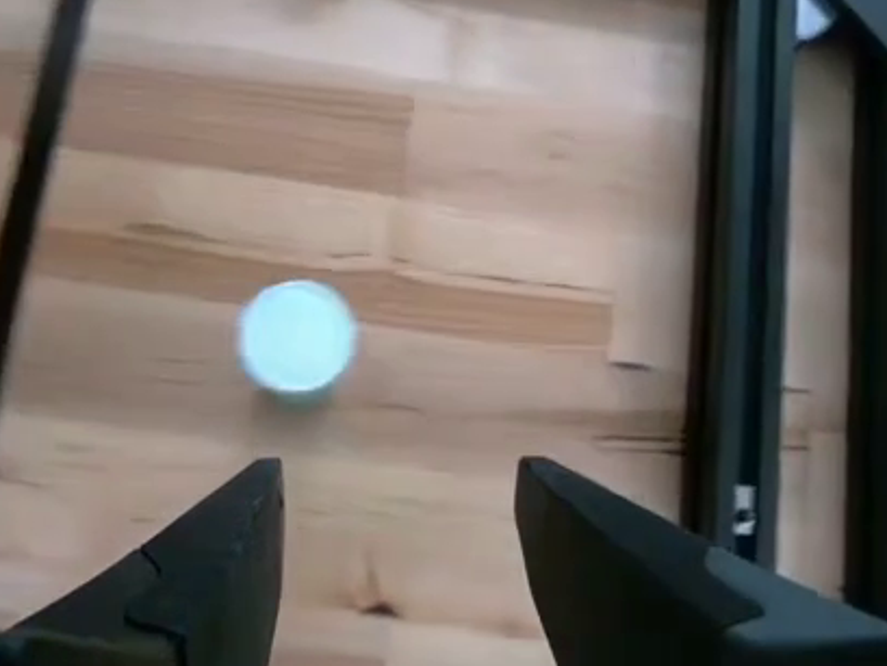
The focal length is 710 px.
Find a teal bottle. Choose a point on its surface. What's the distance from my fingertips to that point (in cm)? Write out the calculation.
Where the fingertips would meet: at (414, 483), depth ≈ 10.9 cm
Teal bottle: at (293, 335), depth ≈ 16.4 cm
Ahead = object depth - fingertip depth = 16.4 - 10.9 = 5.5 cm
Right of the fingertips ≈ -2.3 cm
Down from the fingertips ≈ -2.5 cm
Distance = √(ahead² + right² + down²) = √(5.5² + (-2.3)² + (-2.5)²) = 6.5 cm
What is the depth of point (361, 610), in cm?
21.5
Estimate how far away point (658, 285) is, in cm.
23.5
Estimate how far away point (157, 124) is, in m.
0.235
